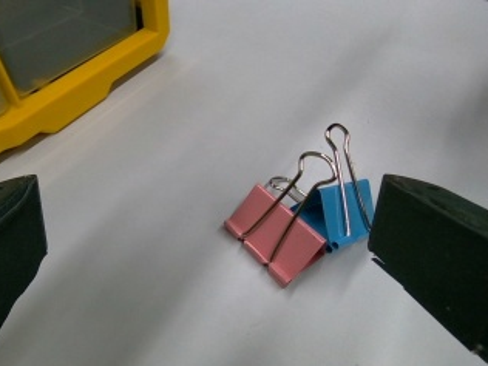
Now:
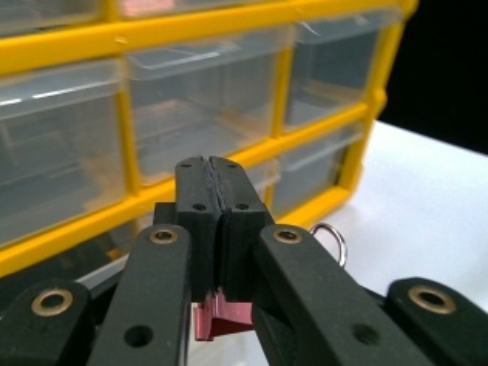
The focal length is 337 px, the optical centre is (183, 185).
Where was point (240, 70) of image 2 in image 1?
out of view
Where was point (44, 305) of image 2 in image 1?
on the gripper
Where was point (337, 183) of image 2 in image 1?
[141, 24]
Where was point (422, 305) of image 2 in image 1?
on the gripper
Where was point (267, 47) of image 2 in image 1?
out of view
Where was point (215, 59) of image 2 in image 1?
out of view
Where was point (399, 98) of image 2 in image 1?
out of view
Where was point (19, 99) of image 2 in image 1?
out of view
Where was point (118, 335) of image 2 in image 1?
on the gripper
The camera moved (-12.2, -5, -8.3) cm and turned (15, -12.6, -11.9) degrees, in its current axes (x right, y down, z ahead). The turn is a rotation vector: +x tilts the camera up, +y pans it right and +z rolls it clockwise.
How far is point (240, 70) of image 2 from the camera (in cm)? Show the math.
Same point in image 1: out of view, so can't triangulate
Depth ≈ 20.8 cm
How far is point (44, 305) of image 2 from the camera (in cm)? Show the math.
Same point in image 1: it moves with the camera, so can't triangulate
Depth ≈ 6.1 cm
